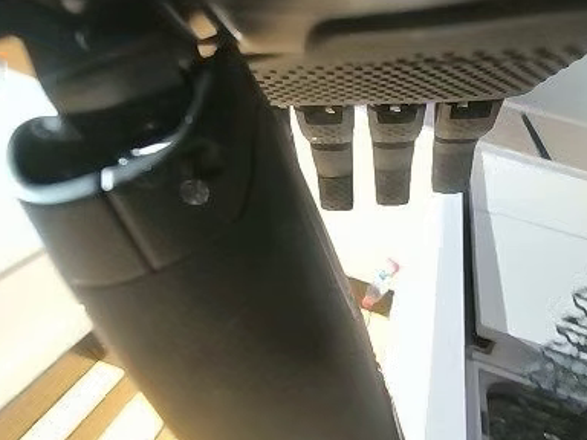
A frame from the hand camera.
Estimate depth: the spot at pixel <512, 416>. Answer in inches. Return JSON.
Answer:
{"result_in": 18.7}
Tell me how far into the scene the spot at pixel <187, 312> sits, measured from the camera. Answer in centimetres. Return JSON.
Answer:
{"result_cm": 6.3}
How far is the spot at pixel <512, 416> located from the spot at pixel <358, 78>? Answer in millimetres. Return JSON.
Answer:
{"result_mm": 521}
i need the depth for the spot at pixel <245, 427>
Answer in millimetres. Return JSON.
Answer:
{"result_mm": 71}
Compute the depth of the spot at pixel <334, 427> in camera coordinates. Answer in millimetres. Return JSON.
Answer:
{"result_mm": 71}
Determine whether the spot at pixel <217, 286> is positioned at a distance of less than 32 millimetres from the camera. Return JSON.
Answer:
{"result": false}
